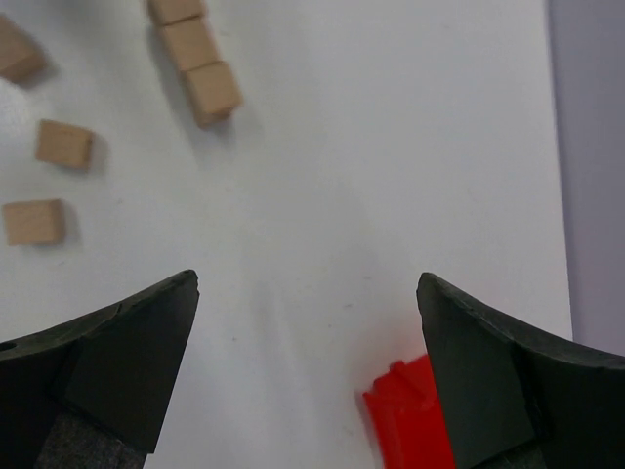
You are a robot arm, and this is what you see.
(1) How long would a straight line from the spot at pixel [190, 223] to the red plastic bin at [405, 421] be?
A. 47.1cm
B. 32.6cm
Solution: B. 32.6cm
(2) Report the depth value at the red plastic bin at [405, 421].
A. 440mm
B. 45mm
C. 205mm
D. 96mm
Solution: A. 440mm
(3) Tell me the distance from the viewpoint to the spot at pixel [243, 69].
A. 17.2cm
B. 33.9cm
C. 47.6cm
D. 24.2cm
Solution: B. 33.9cm
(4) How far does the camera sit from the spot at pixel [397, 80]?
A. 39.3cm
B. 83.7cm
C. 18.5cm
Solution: A. 39.3cm
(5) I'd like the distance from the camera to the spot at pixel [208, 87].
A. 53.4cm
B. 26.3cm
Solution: B. 26.3cm
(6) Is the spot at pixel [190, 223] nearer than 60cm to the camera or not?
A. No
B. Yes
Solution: B. Yes
